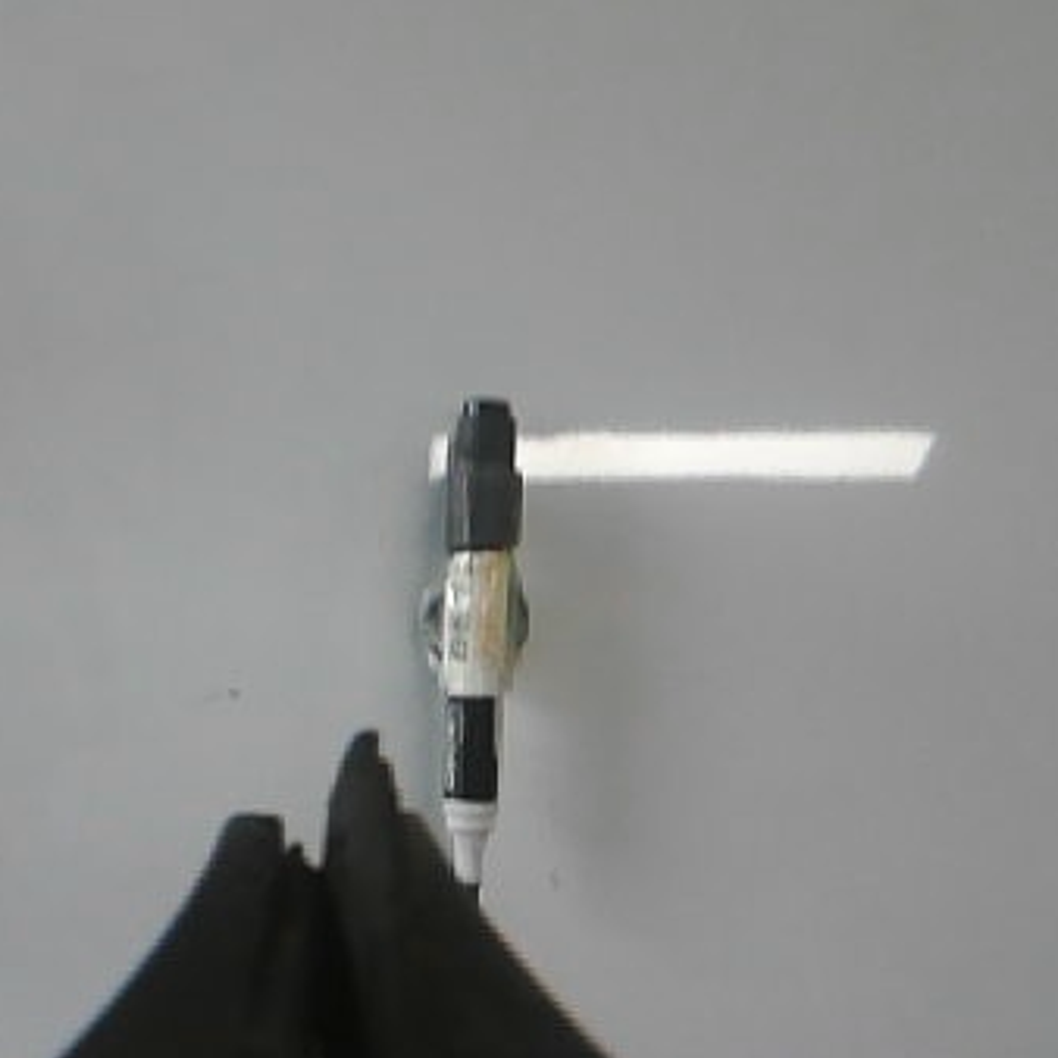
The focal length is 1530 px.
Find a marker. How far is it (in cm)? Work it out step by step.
Pixel: (486, 618)
Edge pixels: (439, 644), (521, 644)
Size in the image = 521 - 439 = 82 px
Physical size ≈ 2.3 cm
Depth = focal length · physical size / size in the image = 1530 · 2.3 / 82 = 42.9 cm
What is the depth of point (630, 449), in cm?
42.3
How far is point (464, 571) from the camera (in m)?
0.398
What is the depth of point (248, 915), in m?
0.106
